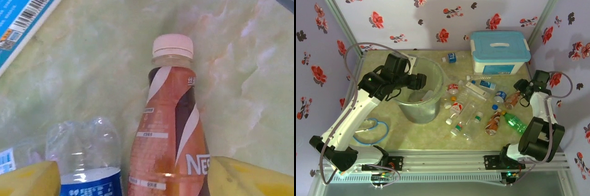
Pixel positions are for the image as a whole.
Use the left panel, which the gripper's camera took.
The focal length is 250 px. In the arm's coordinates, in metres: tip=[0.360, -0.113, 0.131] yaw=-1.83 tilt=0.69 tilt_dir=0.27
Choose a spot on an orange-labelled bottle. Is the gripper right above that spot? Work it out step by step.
Orange-labelled bottle: at (171, 131)
Where the gripper would land: (176, 145)
Gap right in the picture ≈ -0.004 m
Gap up in the picture ≈ 0.009 m
Picture right, in the arm's axes = (cos(yaw), sin(yaw)) = (cos(-1.83), sin(-1.83)) = (-0.256, -0.967)
Picture up, in the arm's axes = (-sin(yaw), cos(yaw)) = (0.967, -0.256)
Move = gap right × picture right + gap up × picture up = -0.004 × (-0.256, -0.967) + 0.009 × (0.967, -0.256) = (0.010, 0.002) m
Target = tip + move = (0.360, -0.113) + (0.010, 0.002) = (0.370, -0.111) m
Length of the move = √(0.010² + 0.002²) = 0.010 m
Lined up (within 0.02 m)? 0.010 < 0.02, so yes
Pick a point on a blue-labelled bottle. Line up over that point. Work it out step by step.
Blue-labelled bottle: at (87, 187)
Where the gripper would land: (176, 145)
Gap right in the picture ≈ -0.065 m
Gap up in the picture ≈ -0.031 m
Picture right, in the arm's axes = (cos(yaw), sin(yaw)) = (cos(-1.83), sin(-1.83)) = (-0.256, -0.967)
Picture up, in the arm's axes = (-sin(yaw), cos(yaw)) = (0.967, -0.256)
Move = gap right × picture right + gap up × picture up = -0.065 × (-0.256, -0.967) + (-0.031) × (0.967, -0.256) = (-0.013, 0.071) m
Target = tip + move = (0.360, -0.113) + (-0.013, 0.071) = (0.347, -0.042) m
Length of the move = √((-0.013)² + 0.071²) = 0.072 m
Already lined up (within 0.02 m)? 0.072 ≥ 0.02, so no
